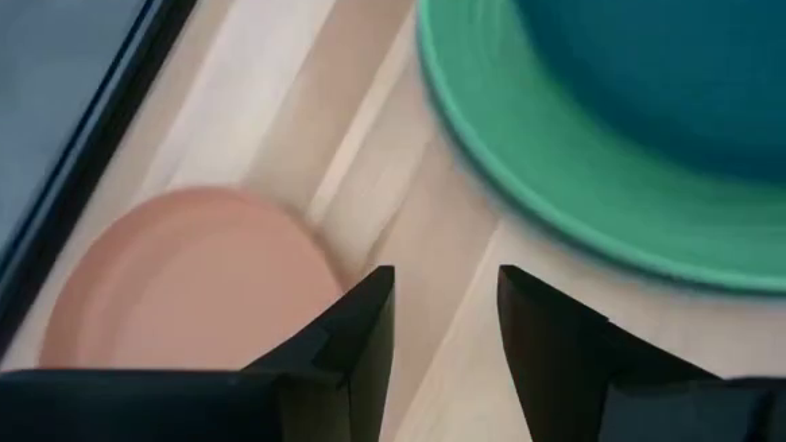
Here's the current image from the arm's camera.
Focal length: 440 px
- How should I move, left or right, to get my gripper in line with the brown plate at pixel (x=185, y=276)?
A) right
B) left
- B) left
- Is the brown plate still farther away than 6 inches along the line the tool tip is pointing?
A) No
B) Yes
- A) No
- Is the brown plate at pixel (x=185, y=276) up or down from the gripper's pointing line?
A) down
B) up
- A) down
